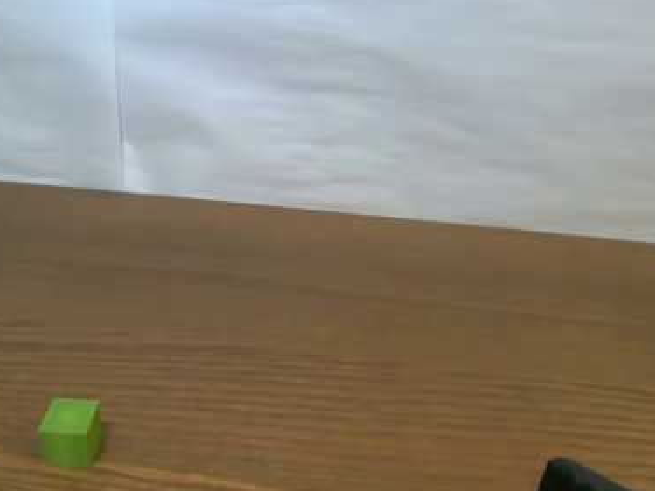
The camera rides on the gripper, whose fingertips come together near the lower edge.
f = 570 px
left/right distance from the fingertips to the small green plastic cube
Left by 109 millimeters

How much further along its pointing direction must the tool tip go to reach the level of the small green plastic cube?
146 millimeters

